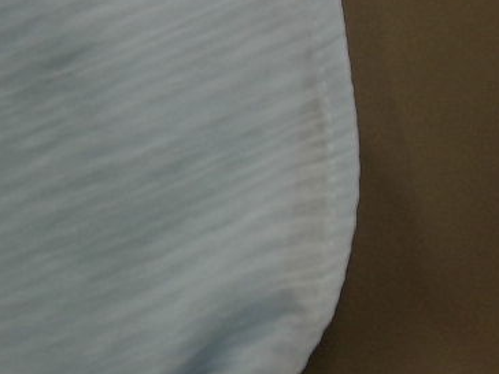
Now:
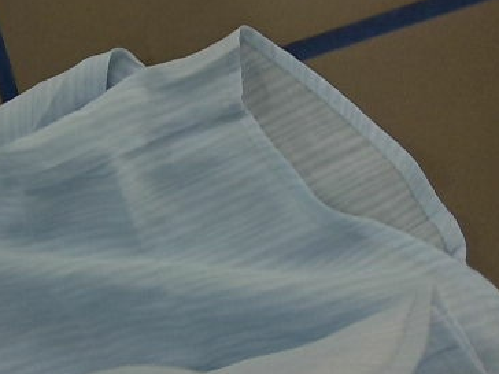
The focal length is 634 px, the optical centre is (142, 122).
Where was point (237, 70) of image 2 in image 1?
out of view
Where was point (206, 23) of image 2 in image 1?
out of view
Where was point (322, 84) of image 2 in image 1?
out of view
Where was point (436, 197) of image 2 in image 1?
out of view
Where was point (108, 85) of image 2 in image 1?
out of view
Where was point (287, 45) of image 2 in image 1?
out of view
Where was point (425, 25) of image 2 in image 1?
out of view
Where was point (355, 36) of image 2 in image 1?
out of view
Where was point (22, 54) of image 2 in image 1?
out of view
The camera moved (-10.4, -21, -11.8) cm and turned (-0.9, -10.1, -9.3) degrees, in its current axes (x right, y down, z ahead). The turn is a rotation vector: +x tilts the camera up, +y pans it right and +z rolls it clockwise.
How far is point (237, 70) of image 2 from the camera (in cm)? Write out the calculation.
In image 1: out of view, so can't triangulate
Depth by eye ≈ 30.0 cm
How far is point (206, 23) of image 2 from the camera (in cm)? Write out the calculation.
In image 1: out of view, so can't triangulate
Depth by eye ≈ 31.3 cm
